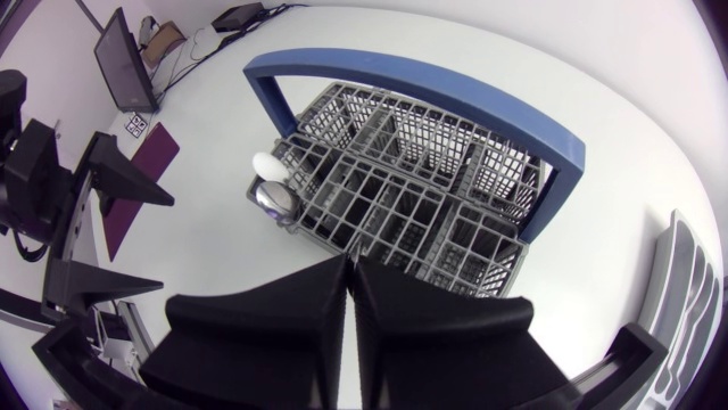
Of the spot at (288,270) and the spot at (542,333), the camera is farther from the spot at (288,270).
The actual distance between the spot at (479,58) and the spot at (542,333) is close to 17.4 in.
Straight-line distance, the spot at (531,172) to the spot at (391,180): 4.2 in.
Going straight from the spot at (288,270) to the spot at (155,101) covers 28.2 in.
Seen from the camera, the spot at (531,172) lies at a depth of 6.2 in.
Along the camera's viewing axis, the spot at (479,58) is 15.3 in out.
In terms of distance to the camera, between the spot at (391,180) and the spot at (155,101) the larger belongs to the spot at (155,101).
